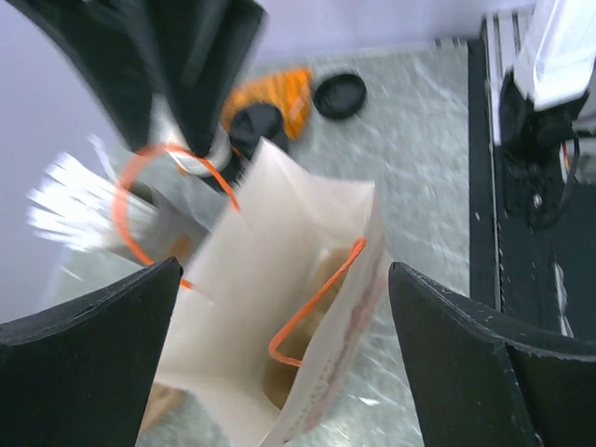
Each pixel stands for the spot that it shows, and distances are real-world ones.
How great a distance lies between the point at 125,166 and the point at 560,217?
0.761 metres

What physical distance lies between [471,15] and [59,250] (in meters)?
0.878

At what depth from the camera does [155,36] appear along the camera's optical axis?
154 millimetres

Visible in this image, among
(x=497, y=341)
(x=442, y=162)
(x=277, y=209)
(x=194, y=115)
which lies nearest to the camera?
(x=497, y=341)

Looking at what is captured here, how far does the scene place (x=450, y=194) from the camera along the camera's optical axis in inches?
21.04

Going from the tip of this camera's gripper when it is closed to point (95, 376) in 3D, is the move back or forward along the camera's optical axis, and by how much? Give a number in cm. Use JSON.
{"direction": "back", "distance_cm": 6.1}

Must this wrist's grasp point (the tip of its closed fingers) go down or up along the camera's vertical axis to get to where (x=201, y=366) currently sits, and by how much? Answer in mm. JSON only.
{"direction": "down", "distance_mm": 111}

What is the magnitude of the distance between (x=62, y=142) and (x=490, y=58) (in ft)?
2.565

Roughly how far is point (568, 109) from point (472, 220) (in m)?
0.174

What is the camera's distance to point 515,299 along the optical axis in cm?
45.4

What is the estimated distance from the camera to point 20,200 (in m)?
0.612

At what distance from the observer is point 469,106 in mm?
586

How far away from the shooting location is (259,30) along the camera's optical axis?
180 millimetres

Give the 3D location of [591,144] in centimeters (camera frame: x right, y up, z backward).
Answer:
(41.0, 11.3, -50.1)

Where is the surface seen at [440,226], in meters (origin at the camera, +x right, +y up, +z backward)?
(0.204, -0.001, -0.519)

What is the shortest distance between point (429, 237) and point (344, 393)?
9.54 inches

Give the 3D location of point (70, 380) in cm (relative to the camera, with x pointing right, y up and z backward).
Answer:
(-4.9, -3.4, -7.8)

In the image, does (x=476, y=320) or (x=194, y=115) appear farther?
(x=194, y=115)

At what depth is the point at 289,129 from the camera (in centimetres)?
63.6

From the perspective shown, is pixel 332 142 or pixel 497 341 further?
pixel 332 142

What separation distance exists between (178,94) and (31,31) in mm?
644

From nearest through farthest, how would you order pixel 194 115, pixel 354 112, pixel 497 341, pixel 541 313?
pixel 497 341
pixel 194 115
pixel 541 313
pixel 354 112

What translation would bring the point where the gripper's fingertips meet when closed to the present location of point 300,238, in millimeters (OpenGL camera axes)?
(10, 2, -276)

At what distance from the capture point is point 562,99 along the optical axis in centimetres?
38.5

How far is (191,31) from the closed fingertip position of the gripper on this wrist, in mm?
116

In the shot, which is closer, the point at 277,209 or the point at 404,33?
the point at 277,209

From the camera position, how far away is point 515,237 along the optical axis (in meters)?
0.482
